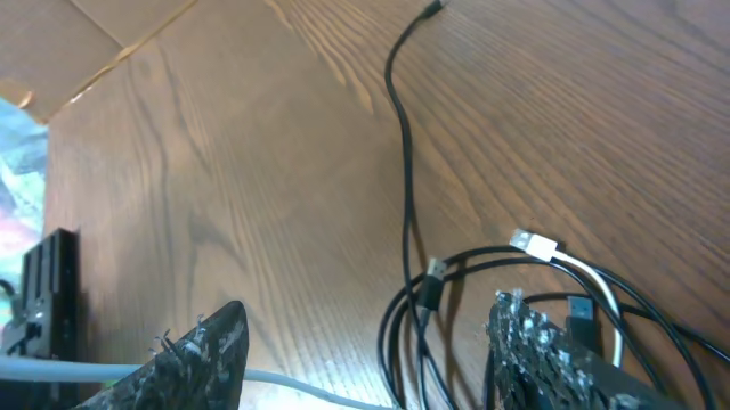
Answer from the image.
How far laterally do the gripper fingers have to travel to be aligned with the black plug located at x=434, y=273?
4.9 cm right

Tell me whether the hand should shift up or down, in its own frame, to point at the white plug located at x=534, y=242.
Down

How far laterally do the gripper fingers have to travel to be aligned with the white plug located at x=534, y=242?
11.5 cm right

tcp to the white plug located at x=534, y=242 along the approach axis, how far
Around 14.3 cm

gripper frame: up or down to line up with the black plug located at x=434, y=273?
Down

